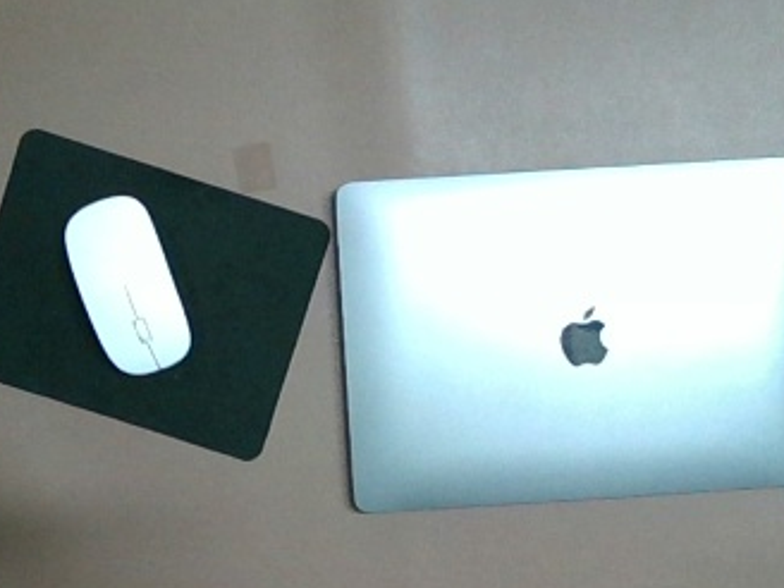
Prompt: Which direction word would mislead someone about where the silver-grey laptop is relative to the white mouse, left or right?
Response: left

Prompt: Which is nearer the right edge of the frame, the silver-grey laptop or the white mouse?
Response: the silver-grey laptop

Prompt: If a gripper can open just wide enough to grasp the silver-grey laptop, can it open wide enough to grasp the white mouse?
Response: yes

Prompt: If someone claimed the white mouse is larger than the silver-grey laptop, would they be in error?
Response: yes

